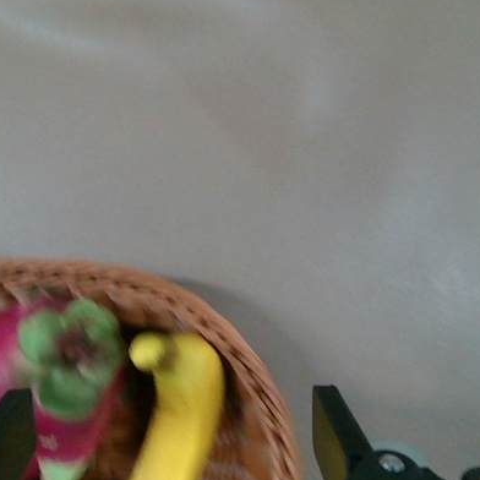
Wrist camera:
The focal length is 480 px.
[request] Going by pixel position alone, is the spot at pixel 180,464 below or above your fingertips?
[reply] The spot at pixel 180,464 appears below the fingertips in the photo.
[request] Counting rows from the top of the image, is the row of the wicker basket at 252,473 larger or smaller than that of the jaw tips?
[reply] The row number is larger for the wicker basket at 252,473.
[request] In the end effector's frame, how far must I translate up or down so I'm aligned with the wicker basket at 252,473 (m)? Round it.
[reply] Move 0.10 metres down.
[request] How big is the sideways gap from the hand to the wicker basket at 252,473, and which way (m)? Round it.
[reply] From here, 0.04 metres right.
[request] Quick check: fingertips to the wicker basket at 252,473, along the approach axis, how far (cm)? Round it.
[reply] About 10 centimetres.
